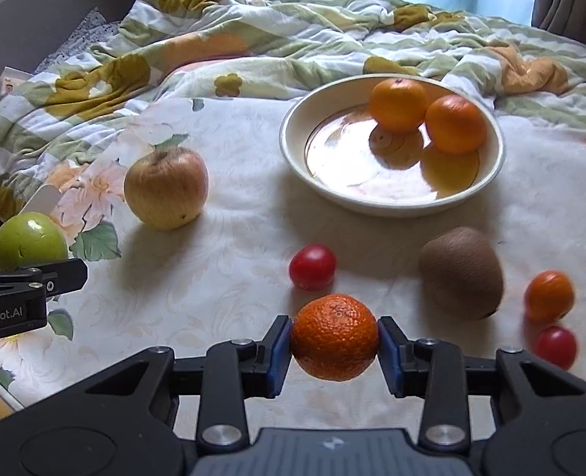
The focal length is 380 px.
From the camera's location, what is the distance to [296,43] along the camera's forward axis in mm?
886

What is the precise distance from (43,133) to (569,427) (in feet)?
3.532

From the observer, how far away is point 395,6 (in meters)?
1.024

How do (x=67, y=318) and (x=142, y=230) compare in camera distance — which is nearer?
(x=67, y=318)

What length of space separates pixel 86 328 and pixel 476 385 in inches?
11.21

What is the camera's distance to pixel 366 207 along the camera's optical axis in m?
0.263

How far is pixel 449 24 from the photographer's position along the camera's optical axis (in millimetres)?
906

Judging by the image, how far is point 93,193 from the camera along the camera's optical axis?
1.217 feet

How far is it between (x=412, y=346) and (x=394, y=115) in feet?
0.890

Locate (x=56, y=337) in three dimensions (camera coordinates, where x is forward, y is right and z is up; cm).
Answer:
(26.6, -20.0, -8.2)

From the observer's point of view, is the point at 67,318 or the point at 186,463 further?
the point at 67,318

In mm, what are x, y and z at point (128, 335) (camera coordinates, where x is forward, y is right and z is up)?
(261, -125, -72)

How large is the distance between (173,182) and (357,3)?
106.9 cm

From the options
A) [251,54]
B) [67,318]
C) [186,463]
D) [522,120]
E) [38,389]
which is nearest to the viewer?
[186,463]

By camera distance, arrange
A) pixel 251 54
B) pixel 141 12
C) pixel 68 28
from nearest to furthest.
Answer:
pixel 251 54 < pixel 141 12 < pixel 68 28

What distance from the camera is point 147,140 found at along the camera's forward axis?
0.419 meters

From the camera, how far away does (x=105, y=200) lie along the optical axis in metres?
0.361

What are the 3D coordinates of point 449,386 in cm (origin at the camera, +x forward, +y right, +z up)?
(7.2, 3.3, -3.2)

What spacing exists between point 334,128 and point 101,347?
0.290m

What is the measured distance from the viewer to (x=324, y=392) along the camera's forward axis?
0.216m

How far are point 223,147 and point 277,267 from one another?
0.545 feet

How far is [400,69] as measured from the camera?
2.330ft

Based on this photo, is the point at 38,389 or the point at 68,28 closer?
the point at 38,389
